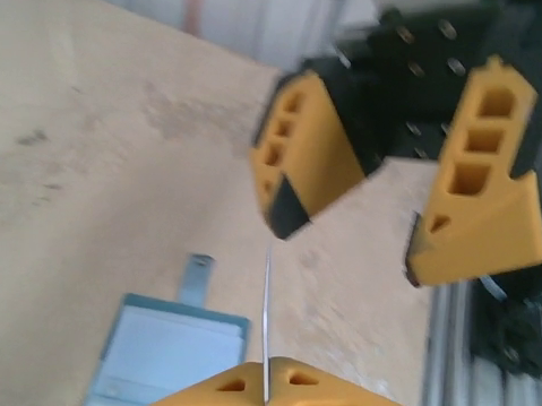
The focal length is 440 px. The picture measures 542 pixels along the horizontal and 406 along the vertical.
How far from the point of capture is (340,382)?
0.256ft

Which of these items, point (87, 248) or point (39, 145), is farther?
point (39, 145)

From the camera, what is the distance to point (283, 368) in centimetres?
8.5

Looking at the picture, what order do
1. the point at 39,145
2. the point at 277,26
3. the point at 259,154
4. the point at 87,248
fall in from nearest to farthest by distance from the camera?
the point at 259,154 → the point at 87,248 → the point at 39,145 → the point at 277,26

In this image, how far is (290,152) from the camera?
17.3 centimetres

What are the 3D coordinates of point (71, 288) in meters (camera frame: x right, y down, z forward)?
(-0.160, 0.069, 0.347)

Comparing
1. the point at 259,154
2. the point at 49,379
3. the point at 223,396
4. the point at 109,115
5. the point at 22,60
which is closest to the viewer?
the point at 223,396

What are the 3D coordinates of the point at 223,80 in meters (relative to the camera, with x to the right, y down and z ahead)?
(-0.066, -0.167, 0.610)

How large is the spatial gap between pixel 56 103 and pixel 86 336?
0.294 m

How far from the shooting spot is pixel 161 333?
335 millimetres

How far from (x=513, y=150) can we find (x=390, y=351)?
0.978 feet

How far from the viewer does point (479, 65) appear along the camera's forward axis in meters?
0.137

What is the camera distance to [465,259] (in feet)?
0.417

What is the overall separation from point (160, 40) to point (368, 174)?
52.9cm

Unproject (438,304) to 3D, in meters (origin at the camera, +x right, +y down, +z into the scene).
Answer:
(0.161, 0.098, 0.425)

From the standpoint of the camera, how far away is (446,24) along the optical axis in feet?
0.506

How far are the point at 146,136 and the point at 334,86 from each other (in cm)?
35.3

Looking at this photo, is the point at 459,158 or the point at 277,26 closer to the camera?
the point at 459,158

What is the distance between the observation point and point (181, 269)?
38.5 centimetres

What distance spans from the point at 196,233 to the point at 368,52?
0.274m

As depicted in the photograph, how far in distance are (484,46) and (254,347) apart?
0.915ft

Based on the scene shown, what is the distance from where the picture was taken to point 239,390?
7.6cm

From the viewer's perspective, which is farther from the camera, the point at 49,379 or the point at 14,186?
the point at 14,186
